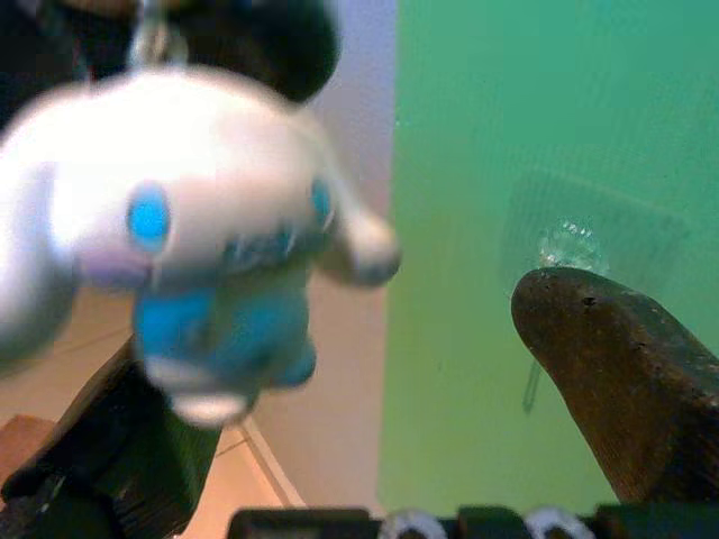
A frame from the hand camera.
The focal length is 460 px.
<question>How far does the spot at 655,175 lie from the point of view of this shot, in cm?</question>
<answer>11.9</answer>
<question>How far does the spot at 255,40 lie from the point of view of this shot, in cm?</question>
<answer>6.8</answer>
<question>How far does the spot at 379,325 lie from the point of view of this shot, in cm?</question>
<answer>29.7</answer>
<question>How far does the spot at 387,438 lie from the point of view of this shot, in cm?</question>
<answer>33.4</answer>
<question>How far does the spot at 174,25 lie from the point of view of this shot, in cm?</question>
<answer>6.1</answer>
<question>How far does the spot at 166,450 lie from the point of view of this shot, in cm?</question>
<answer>6.9</answer>
